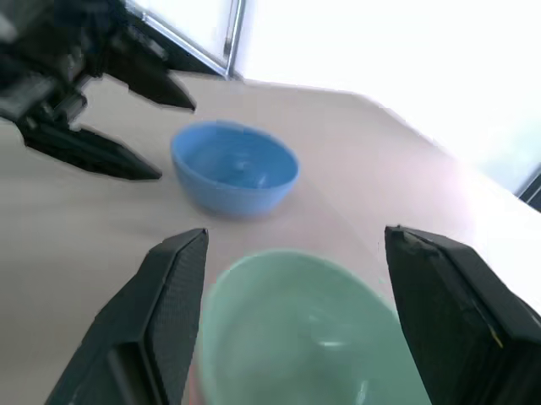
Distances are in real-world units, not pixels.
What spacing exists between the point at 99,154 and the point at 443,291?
0.632 feet

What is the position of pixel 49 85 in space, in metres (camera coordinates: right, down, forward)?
(-0.120, -0.065, 0.183)

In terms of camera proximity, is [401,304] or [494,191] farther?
[494,191]

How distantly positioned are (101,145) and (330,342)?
19.6cm

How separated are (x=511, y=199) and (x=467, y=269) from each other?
666 mm

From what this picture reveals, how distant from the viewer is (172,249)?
78 millimetres

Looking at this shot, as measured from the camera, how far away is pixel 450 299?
6.6 centimetres

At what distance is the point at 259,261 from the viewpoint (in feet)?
0.688

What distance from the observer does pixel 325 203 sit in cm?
39.8

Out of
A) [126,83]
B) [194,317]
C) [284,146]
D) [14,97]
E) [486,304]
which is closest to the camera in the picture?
[486,304]

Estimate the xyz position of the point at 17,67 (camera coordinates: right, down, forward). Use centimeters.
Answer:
(-12.7, -6.9, 16.8)

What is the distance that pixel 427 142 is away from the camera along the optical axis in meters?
0.749

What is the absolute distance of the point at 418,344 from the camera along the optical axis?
0.079 m

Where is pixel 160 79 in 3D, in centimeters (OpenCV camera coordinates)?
(-7.5, -8.7, 23.6)

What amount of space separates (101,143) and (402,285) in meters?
0.183

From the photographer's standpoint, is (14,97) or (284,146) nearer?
(14,97)

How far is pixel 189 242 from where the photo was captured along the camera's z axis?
0.085m

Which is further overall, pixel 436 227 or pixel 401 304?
pixel 436 227

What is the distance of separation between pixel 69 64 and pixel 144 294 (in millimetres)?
182

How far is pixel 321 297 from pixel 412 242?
155 millimetres

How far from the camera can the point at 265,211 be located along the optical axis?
0.330 m

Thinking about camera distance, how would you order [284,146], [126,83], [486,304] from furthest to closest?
[284,146]
[126,83]
[486,304]

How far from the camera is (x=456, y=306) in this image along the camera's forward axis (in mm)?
64
